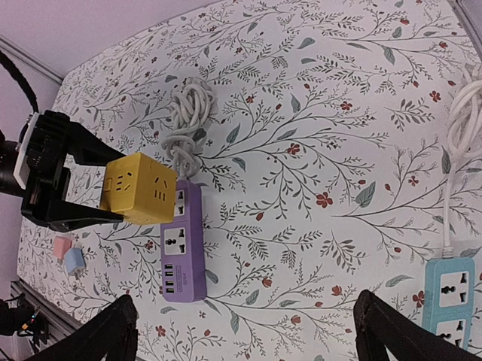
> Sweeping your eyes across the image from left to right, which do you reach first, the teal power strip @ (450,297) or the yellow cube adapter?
The yellow cube adapter
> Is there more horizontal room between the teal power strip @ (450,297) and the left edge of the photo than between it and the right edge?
Yes
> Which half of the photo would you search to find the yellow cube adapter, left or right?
Left
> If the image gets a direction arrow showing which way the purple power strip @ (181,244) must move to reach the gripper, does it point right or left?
Right
